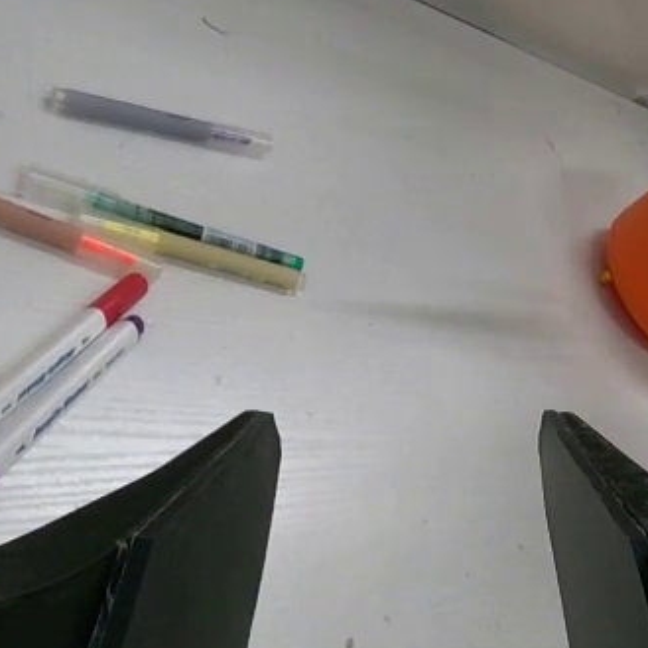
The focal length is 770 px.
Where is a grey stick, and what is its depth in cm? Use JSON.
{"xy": [154, 117], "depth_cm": 40.3}
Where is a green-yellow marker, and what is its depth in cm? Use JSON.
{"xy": [186, 233], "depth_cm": 38.3}
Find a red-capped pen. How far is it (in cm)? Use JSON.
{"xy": [30, 375], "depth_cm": 30.6}
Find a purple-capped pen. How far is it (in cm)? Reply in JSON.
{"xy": [16, 430], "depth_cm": 29.4}
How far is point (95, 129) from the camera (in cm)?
38.7
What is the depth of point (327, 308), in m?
0.430
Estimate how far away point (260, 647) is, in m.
0.320
